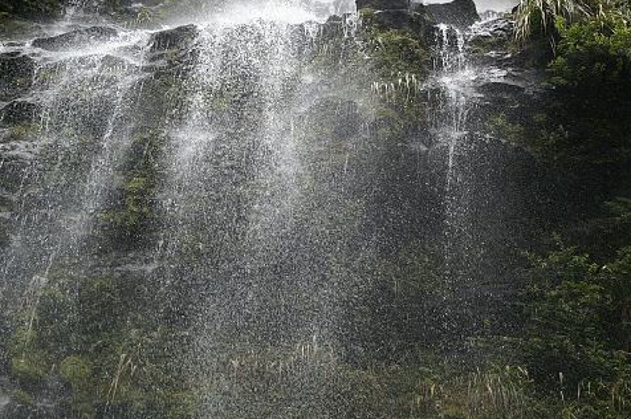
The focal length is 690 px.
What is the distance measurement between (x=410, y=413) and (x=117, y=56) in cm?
774

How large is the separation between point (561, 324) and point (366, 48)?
573cm

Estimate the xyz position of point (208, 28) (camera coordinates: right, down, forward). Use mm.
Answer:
(-1889, -3223, 12456)

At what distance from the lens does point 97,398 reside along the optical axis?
28.1 ft

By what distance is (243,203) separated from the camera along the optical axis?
1024 centimetres

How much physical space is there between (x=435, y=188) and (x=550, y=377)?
3241 millimetres

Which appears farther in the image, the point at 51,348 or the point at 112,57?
the point at 112,57

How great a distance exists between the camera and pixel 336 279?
31.7ft

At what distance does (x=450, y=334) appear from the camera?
9.23 meters

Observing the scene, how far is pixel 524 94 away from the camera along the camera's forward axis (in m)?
11.0

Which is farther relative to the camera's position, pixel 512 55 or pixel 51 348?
pixel 512 55

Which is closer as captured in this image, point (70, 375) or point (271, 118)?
point (70, 375)

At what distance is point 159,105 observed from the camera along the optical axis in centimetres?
1130

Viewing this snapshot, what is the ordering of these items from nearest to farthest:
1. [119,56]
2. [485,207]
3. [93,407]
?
[93,407]
[485,207]
[119,56]

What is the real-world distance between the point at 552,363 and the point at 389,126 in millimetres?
4386

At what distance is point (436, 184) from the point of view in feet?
34.0

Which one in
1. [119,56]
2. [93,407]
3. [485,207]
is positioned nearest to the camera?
[93,407]

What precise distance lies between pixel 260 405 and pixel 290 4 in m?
12.1

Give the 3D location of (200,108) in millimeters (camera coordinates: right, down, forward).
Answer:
(-1841, -1635, 11264)

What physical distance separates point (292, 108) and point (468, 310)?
14.3 feet

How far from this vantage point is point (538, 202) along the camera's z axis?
400 inches

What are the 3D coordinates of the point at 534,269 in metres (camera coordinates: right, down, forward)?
(3.12, 0.86, 9.57)

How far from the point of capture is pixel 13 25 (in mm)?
13001
